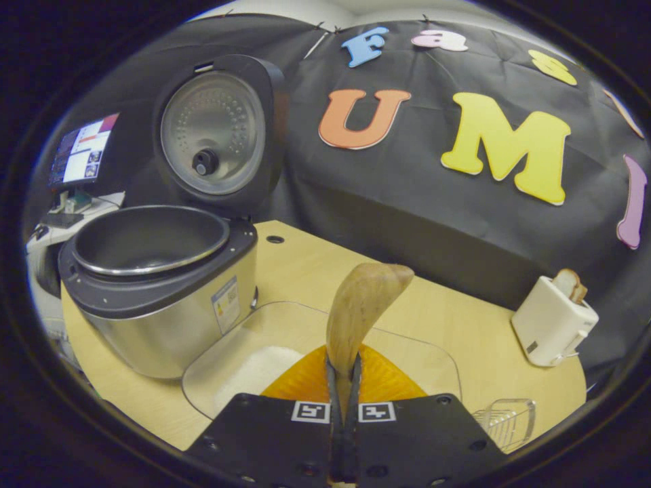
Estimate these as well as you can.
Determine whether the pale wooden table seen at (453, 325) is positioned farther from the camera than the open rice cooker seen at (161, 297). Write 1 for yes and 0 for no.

1

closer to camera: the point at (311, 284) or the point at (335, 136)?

the point at (311, 284)

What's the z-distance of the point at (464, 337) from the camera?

roughly 32.4 centimetres

